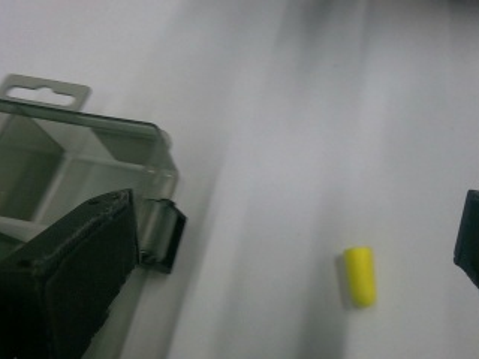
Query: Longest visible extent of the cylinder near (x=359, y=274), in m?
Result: 0.024
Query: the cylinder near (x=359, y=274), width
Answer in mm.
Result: 11
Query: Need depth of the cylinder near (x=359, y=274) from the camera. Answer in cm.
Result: 13.9
